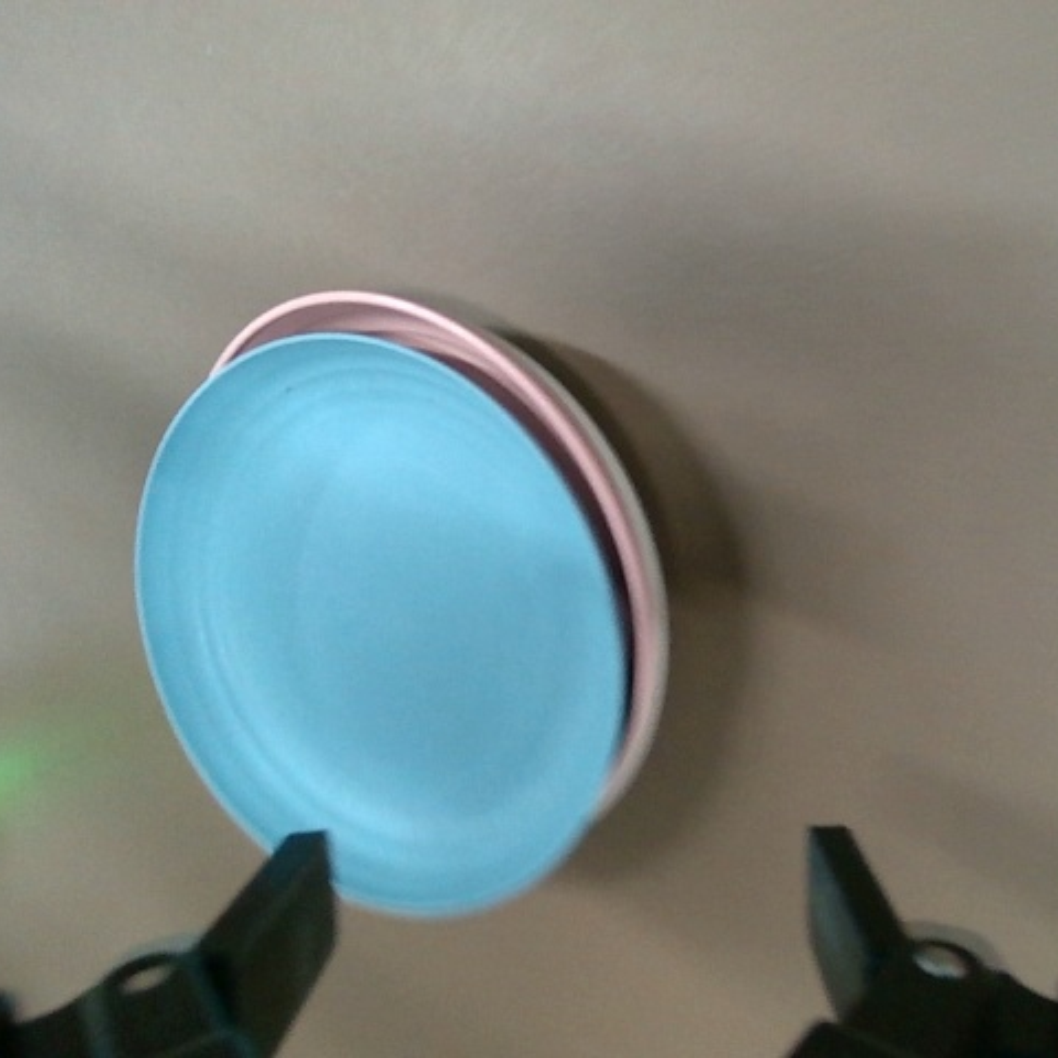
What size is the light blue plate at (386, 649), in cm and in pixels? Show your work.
Physical size ≈ 19.4 cm
Opposite edges: (246, 355), (515, 893)
Size in the image = √((515 − 246)² + (893 − 355)²) = 602 px
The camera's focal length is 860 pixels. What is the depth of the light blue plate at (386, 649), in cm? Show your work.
Depth = focal length × physical size / size in the image = 860 × 19.4 / 602 = 27.7 cm
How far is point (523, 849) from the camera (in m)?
0.281
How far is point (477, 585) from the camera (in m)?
0.278
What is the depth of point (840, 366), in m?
0.234
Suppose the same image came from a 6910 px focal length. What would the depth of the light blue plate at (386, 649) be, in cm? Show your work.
Depth = focal length × physical size / size in the image = 6910 × 19.4 / 602 = 222.7 cm
